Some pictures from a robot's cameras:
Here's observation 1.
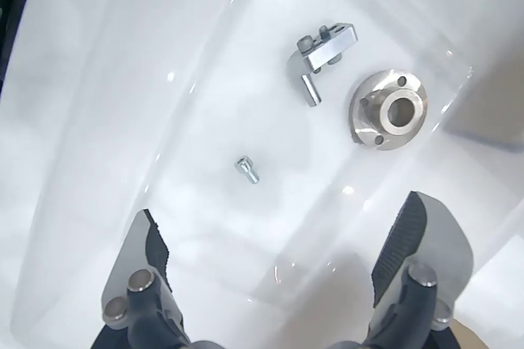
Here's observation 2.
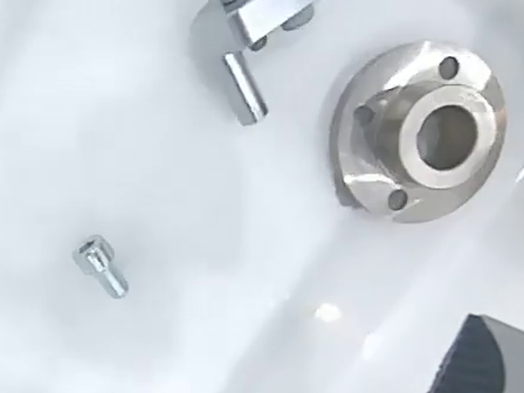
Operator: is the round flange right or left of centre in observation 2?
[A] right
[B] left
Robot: A
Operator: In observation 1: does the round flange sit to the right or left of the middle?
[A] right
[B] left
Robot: A
